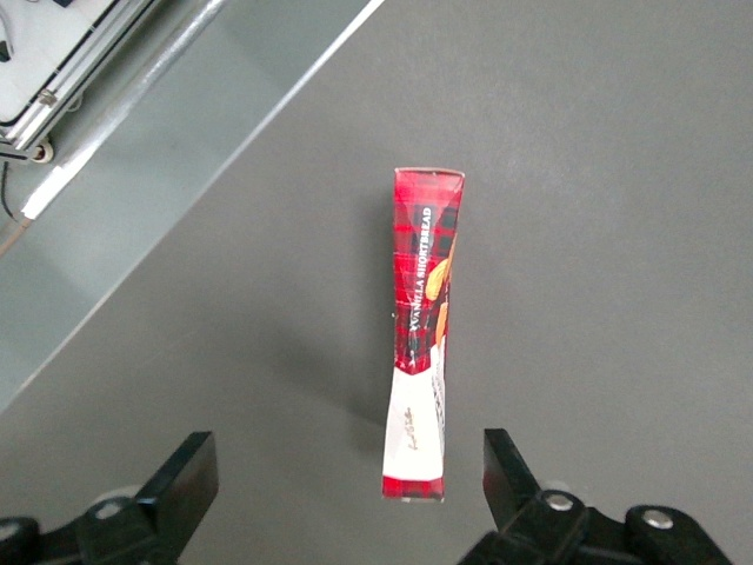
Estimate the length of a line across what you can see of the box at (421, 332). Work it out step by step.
Physical size ≈ 21.4 cm
Opposite edges: (412, 500), (430, 168)
Apparent size = √((430 - 412)² + (500 - 168)²) = 332 px
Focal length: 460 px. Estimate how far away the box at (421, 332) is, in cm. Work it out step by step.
Distance = focal length × physical size / apparent size = 460 × 21.4 / 332 = 29.7 cm
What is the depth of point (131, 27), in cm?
104.6
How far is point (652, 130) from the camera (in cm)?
35.4
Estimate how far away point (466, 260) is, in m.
0.38
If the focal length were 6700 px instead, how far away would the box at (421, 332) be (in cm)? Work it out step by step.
Distance = focal length × physical size / apparent size = 6700 × 21.4 / 332 = 431.9 cm
